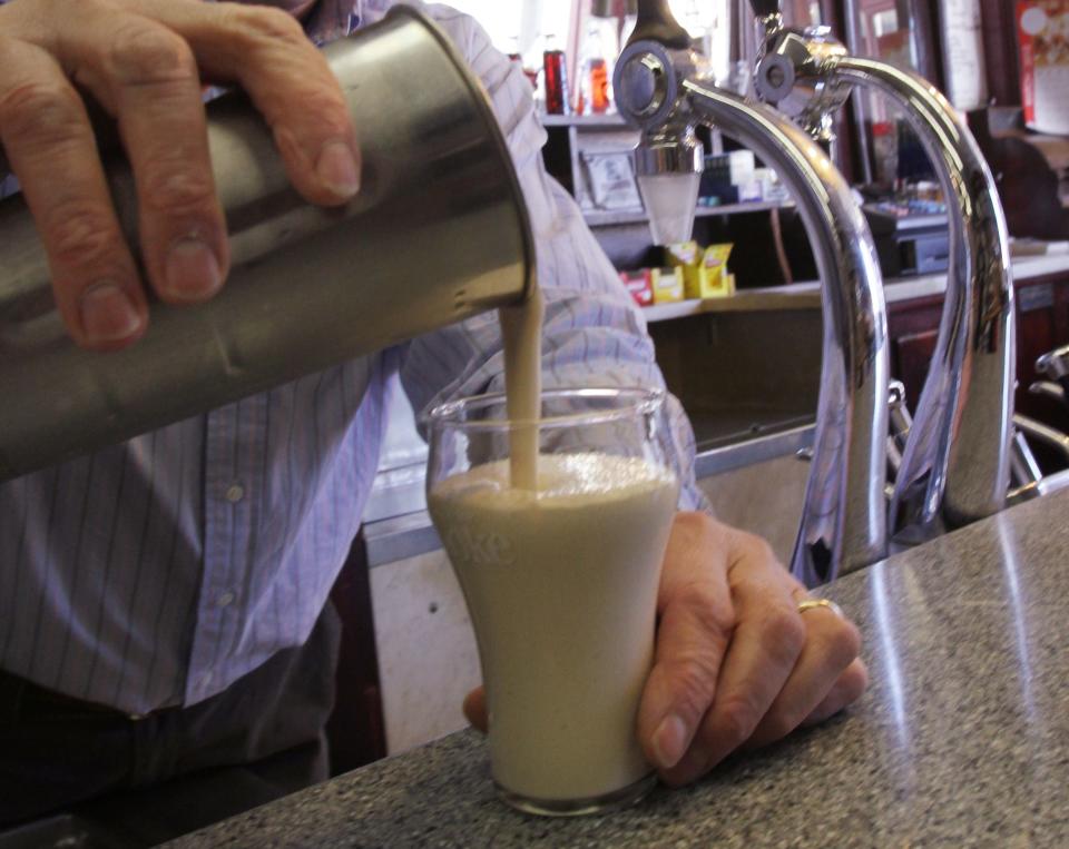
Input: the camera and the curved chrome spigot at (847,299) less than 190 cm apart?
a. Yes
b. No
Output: a. Yes
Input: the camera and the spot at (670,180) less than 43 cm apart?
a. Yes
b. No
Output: b. No
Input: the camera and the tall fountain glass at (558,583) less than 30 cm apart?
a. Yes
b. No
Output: b. No
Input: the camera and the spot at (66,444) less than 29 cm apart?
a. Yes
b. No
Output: b. No
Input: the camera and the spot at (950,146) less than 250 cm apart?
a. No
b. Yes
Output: b. Yes
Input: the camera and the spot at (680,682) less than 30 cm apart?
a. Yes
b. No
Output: b. No
